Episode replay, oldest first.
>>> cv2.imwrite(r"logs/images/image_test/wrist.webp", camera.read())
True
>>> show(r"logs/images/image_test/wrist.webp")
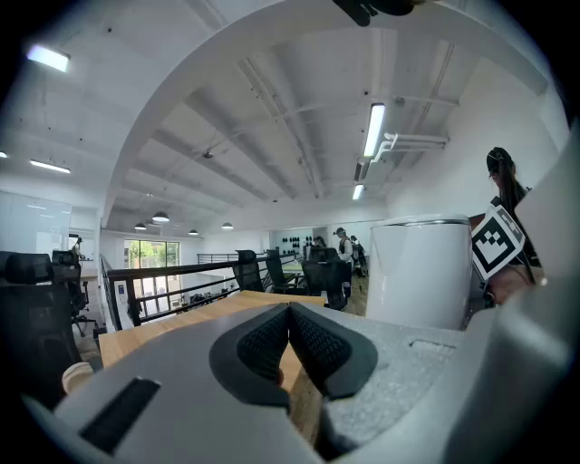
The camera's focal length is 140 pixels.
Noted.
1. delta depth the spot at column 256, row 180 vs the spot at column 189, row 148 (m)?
2.16
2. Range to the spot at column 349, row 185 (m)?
4.70
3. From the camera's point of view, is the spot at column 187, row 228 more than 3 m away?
yes
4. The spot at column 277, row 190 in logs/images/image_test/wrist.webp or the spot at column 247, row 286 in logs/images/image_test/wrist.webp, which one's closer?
spot at column 247, row 286 in logs/images/image_test/wrist.webp
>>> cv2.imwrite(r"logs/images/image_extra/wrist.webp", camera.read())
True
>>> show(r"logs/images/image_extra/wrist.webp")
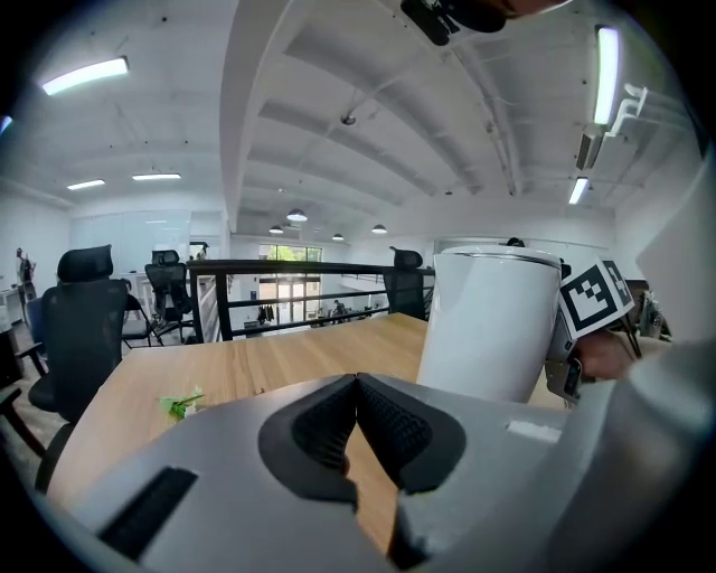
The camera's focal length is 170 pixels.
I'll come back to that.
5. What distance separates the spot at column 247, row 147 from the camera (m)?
2.66
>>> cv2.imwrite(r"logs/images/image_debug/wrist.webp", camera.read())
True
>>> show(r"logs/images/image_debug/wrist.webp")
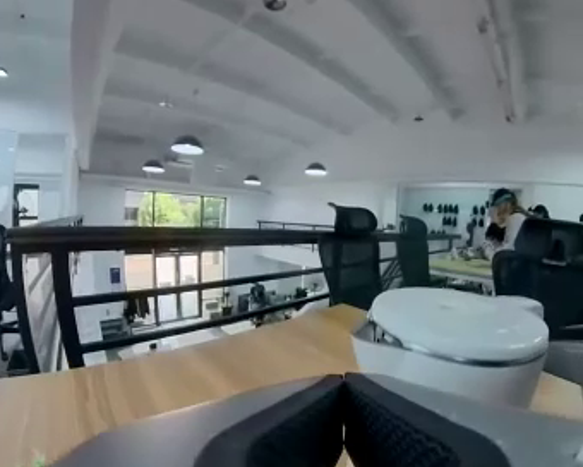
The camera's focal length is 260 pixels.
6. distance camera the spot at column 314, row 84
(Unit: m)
4.54
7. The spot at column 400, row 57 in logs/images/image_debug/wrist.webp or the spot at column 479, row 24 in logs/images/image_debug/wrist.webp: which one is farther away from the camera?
spot at column 400, row 57 in logs/images/image_debug/wrist.webp
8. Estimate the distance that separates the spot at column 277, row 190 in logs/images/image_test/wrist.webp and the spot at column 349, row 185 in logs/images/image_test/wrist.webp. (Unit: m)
2.92
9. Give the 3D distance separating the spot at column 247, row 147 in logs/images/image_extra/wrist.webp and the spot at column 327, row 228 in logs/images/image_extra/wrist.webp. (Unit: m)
4.19
